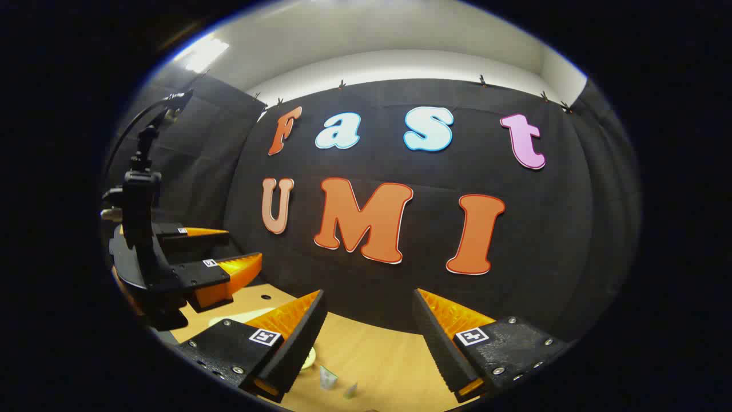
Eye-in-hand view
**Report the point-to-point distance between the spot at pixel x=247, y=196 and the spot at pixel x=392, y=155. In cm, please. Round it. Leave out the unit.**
89

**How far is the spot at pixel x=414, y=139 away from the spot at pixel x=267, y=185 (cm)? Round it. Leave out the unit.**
76

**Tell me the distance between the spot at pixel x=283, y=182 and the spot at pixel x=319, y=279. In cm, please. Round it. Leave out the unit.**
52

